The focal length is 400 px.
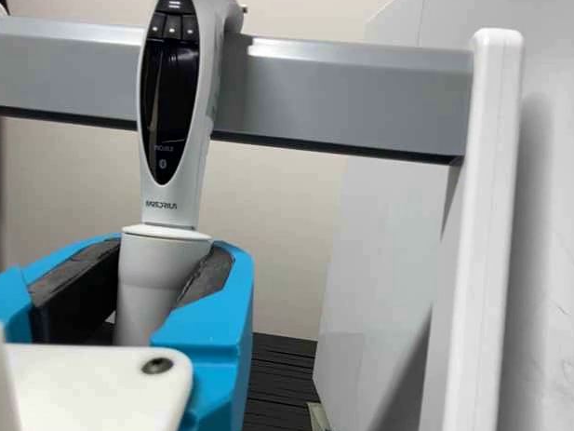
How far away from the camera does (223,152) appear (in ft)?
2.826

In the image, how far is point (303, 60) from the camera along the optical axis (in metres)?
0.189

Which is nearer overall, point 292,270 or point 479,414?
point 479,414

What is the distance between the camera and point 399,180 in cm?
32.1

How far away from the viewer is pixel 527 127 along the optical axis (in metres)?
0.203

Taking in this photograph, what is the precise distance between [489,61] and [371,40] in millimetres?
275

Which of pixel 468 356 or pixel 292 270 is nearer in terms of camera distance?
pixel 468 356

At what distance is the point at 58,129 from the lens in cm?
85.0

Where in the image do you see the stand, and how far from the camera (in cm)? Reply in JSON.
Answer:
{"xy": [363, 87], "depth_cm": 18.6}

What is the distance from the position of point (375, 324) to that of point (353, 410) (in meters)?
0.089

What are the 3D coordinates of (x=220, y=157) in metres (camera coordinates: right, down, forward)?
(-0.143, -0.123, 0.864)

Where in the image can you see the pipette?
(172, 116)

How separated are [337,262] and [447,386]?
0.294 m

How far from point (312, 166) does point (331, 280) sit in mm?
403

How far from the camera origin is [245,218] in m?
0.873

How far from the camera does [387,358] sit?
12.13 inches

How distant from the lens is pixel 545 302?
181 millimetres

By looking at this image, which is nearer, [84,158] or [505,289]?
[505,289]

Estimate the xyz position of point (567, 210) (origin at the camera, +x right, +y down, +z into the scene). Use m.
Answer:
(0.120, -0.002, 0.175)
